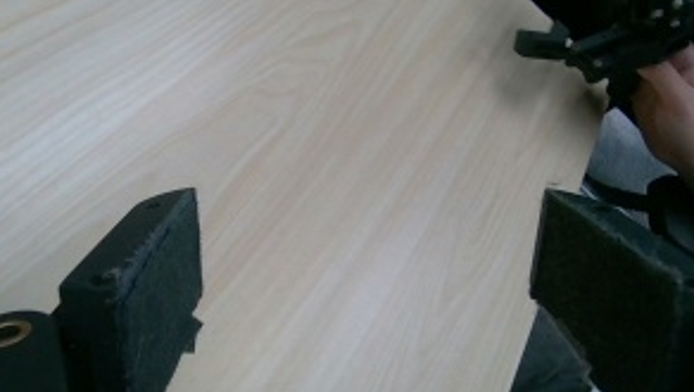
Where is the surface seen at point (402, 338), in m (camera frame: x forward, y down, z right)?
(0.322, 0.088, 0.034)

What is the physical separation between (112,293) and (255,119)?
0.269 meters

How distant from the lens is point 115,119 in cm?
28.1

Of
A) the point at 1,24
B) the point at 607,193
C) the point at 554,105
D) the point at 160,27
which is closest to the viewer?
the point at 1,24

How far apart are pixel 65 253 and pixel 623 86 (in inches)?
19.08

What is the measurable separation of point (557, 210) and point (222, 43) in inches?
11.34

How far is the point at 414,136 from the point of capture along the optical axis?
391 millimetres

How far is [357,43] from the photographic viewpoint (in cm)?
39.9

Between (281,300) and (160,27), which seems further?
(160,27)

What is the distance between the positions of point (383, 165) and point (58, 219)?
0.209 metres

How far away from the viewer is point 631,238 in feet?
0.262

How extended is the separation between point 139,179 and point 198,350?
97 mm

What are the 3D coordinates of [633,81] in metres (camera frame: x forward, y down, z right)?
(0.479, -0.104, 0.261)

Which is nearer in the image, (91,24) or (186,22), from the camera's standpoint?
(91,24)

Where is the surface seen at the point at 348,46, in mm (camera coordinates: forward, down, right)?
(393, -114, 1)

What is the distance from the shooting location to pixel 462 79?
446 mm

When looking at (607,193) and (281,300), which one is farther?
(607,193)

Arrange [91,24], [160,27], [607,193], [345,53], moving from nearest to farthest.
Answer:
[91,24]
[160,27]
[345,53]
[607,193]

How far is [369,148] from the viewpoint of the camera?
36.5 centimetres

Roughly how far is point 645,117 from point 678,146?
0.122 feet

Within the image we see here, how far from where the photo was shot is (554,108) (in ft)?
1.634

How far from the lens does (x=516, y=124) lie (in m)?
0.460

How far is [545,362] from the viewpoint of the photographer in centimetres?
47.6
